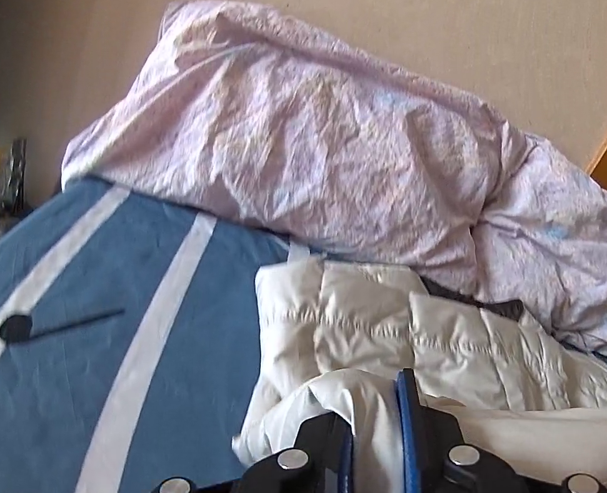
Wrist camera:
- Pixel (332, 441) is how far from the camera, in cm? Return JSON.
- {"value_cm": 8}
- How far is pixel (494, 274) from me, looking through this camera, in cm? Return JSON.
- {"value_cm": 57}
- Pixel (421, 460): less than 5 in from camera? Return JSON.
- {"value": true}
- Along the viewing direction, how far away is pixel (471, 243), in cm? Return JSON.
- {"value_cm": 56}
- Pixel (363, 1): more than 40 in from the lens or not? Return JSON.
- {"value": false}
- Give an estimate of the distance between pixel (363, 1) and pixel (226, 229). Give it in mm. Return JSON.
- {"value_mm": 439}
